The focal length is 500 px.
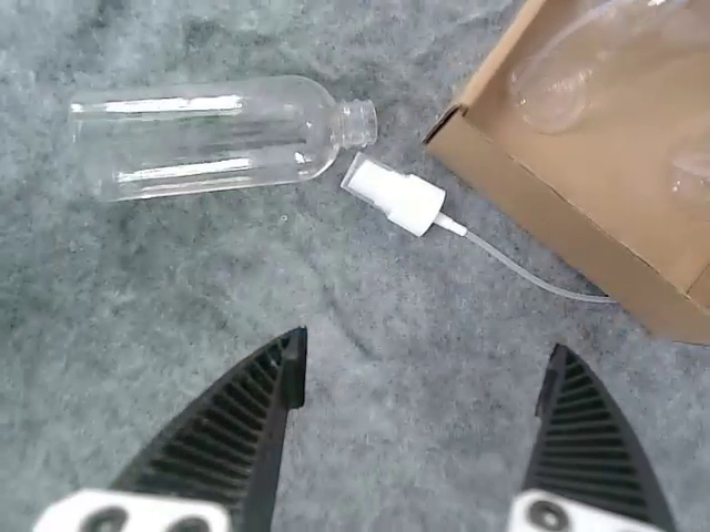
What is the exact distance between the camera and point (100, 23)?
225mm

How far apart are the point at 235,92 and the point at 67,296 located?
11.6 cm

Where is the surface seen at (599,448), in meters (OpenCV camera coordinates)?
(0.044, 0.034, 0.094)

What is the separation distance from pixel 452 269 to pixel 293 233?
0.247 ft

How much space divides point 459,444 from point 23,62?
25.8 cm

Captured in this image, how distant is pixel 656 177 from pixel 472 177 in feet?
0.346

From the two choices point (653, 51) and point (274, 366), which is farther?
point (653, 51)

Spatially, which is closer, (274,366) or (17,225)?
(274,366)

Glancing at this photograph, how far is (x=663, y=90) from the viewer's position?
10.26 inches

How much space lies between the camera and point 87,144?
220 millimetres

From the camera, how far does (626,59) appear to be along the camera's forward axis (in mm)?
259

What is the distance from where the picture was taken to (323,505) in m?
0.218

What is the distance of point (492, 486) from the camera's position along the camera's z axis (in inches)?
8.88

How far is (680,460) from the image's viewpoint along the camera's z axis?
23.5cm

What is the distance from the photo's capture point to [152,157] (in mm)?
223

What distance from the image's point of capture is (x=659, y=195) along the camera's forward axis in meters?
0.253

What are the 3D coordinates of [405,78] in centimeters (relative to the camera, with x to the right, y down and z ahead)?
(1.9, -9.2, 24.4)

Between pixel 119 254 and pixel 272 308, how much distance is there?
0.070 metres

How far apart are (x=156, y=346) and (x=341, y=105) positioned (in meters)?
0.137

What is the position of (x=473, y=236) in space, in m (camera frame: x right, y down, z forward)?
(0.051, -0.014, 0.235)
